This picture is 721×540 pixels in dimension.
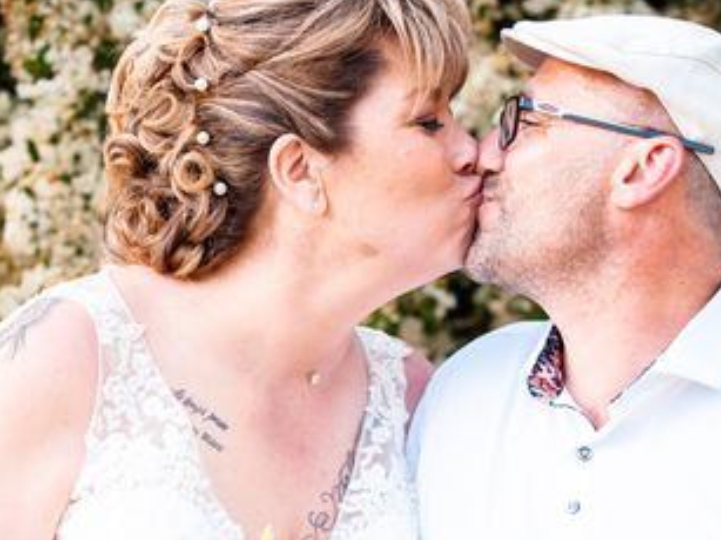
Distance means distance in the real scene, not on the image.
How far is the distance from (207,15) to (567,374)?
0.75 metres

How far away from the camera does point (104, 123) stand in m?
3.86

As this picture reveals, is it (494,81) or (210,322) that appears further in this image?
(494,81)

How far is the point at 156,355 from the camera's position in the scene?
2.85m

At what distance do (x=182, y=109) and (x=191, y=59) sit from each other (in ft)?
0.24

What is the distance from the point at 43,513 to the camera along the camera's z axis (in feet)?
8.80

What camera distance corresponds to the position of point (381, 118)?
288cm

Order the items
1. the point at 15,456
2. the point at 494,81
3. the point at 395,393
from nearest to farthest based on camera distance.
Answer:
1. the point at 15,456
2. the point at 395,393
3. the point at 494,81

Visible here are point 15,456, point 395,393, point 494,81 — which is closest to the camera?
point 15,456

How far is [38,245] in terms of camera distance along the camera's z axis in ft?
12.1

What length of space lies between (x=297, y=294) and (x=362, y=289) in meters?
0.10

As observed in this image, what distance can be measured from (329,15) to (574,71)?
358 millimetres

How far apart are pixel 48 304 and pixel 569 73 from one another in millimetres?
791

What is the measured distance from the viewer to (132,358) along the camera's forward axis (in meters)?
2.81

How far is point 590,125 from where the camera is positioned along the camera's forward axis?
2.73 meters

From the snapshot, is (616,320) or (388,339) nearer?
(616,320)

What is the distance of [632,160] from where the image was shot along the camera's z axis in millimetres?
2706

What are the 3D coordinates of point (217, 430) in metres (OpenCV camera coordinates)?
(-0.20, 0.23, 2.86)

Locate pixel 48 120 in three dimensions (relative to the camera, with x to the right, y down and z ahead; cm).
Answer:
(-58, -28, 376)

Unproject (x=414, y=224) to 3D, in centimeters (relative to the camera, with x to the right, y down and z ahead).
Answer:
(8, -7, 288)

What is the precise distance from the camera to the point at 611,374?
2714 millimetres

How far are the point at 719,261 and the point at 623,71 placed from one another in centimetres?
30

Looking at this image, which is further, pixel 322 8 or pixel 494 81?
pixel 494 81
